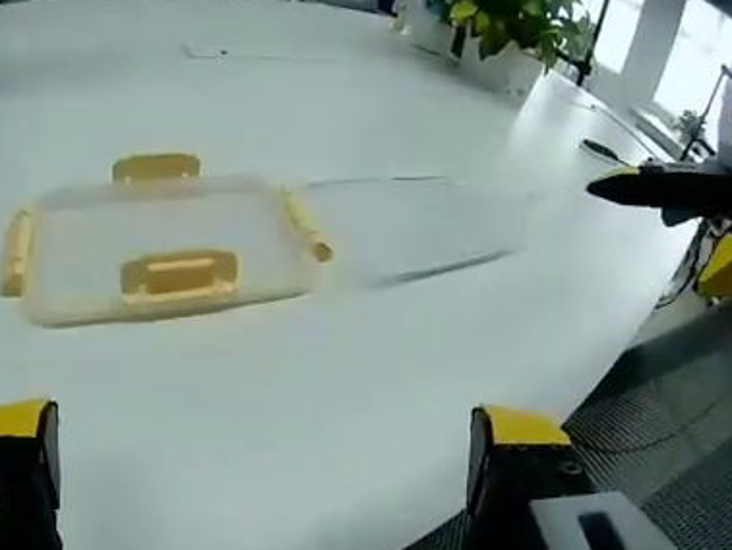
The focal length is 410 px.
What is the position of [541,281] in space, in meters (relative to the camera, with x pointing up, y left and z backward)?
(-0.010, -0.155, -0.338)

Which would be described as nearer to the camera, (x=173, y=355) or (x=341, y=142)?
(x=173, y=355)

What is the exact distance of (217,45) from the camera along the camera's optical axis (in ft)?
1.753

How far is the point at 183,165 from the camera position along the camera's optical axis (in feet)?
0.813

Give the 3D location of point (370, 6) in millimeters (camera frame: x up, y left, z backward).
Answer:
(1727, -117, -2287)

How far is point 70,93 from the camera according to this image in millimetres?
322

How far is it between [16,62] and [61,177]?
328mm

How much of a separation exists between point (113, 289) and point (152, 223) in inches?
2.42

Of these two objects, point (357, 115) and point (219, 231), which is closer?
point (219, 231)

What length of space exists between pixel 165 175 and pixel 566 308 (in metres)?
0.332

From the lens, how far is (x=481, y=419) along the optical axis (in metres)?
0.114

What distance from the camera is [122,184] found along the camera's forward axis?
23.5cm

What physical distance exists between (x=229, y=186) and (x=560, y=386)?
11.17 inches

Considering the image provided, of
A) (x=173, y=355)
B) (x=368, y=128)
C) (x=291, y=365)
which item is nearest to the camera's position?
(x=173, y=355)

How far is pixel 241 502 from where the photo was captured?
0.493 feet

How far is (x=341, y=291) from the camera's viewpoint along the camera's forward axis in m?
0.256

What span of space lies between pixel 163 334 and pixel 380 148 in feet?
0.994

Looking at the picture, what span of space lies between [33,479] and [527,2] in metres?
0.895

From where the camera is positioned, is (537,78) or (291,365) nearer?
(291,365)

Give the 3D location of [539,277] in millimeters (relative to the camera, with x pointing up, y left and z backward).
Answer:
(-7, -154, -341)

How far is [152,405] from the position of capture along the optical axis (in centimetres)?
16.4

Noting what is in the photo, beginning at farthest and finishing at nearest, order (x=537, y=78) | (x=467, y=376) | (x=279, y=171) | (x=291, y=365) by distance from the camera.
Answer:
(x=537, y=78) > (x=279, y=171) > (x=467, y=376) > (x=291, y=365)

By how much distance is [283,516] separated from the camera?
0.153 m
